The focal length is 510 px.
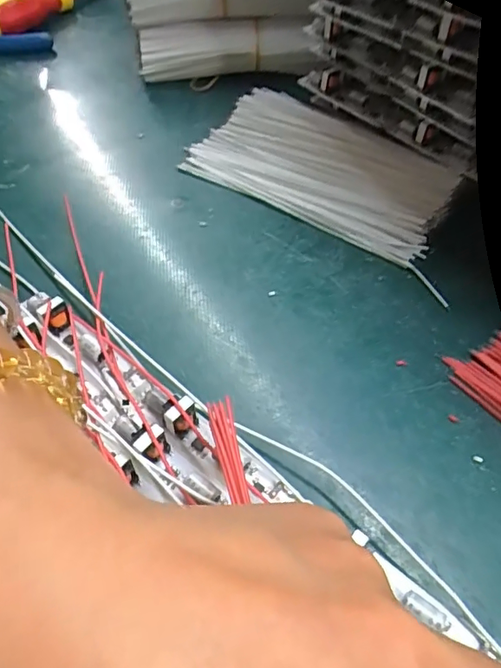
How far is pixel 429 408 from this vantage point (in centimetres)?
19.9

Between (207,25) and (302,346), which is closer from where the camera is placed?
(302,346)

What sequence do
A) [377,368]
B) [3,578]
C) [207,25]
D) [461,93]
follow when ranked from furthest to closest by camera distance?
[207,25]
[461,93]
[377,368]
[3,578]

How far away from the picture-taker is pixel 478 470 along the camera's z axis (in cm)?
18.6

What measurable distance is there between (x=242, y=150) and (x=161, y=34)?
0.102 metres

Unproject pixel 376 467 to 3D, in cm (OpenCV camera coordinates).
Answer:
(4.5, 4.8, 18.5)

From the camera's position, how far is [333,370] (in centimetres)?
21.0

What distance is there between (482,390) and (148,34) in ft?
0.938

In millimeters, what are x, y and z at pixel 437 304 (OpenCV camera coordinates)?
(83, -13, 230)

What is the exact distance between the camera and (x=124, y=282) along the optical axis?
261mm

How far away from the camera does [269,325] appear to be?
0.736 ft

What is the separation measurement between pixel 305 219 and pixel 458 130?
92 mm

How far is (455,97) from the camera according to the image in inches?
9.90

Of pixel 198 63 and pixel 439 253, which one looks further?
pixel 198 63

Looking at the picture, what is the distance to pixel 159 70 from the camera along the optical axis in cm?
33.3

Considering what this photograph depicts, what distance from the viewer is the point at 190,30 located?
1.072ft

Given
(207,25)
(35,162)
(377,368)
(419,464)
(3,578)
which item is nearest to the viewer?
(3,578)

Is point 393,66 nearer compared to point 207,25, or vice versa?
point 393,66

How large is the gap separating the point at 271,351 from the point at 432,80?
161 mm

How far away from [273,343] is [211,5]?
0.229m

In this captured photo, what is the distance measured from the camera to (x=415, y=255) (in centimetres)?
24.7

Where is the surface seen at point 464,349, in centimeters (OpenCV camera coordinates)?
(9.0, 0.6, 21.6)

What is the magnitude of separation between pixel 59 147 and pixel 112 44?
0.381 ft
